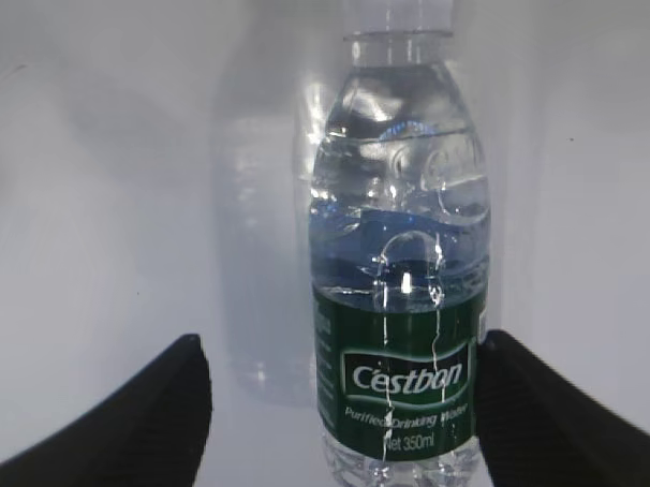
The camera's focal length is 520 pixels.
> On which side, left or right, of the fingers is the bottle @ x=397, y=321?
right
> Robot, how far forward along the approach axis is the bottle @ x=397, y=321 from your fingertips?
3.4 centimetres
